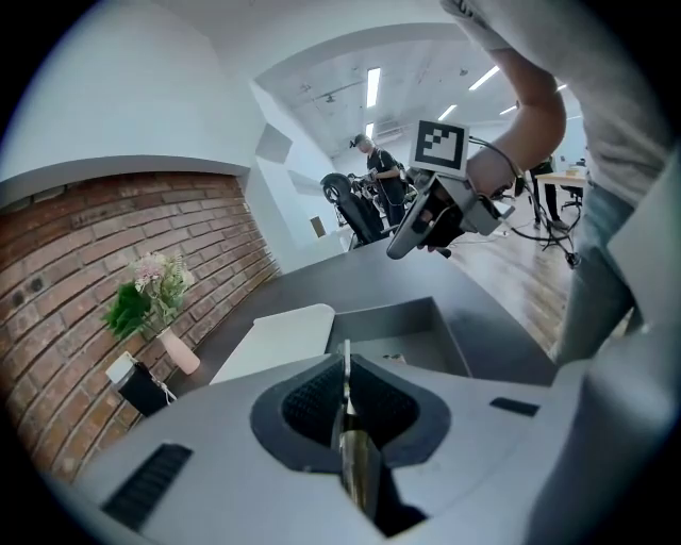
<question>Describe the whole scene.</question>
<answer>A fisheye view from a gripper looks over a dark table holding a gray open tray, a flat pale panel and a pink vase of flowers next to a brick wall. On the right, a person's arm is beside a handheld device with a black-and-white square marker on it. Another person in dark clothes stands in the background of a bright room with ceiling lights and a wooden floor.</answer>
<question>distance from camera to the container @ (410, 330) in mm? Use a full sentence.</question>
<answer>The distance from the camera to the container @ (410, 330) comes out to 191 millimeters.</answer>
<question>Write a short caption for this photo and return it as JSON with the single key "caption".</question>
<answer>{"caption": "Wrist-camera view over a dark table with a gray tray and a vase of flowers beside a brick wall"}</answer>
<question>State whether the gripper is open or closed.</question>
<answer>The gripper looks closed around a thin object.</answer>
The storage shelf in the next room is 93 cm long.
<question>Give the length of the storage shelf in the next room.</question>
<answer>93 cm</answer>
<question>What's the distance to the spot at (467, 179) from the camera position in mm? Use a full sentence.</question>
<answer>The distance from the camera to the spot at (467, 179) comes out to 131 millimeters.</answer>
